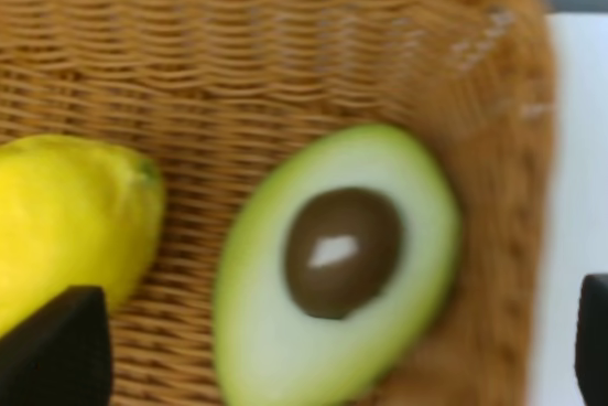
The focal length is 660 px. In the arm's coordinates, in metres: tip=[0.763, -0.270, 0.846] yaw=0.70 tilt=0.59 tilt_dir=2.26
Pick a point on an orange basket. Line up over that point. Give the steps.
Orange basket: pixel (301, 30)
Where the gripper would land: (331, 299)
Error right in the picture ≈ -0.009 m
Error up in the picture ≈ 0.090 m
Picture right, in the arm's axes = (cos(yaw), sin(yaw)) = (cos(0.70), sin(0.70)) = (0.765, 0.644)
Picture up, in the arm's axes = (-sin(yaw), cos(yaw)) = (-0.644, 0.765)
Move = error right × picture right + error up × picture up = -0.009 × (0.765, 0.644) + 0.090 × (-0.644, 0.765) = (-0.065, 0.063) m
Target = tip + move = (0.763, -0.270) + (-0.065, 0.063) = (0.698, -0.207) m
Distance to move = √((-0.065)² + 0.063²) = 0.091 m
Lined up before moving (within 0.02 m)? 0.091 ≥ 0.02, so no
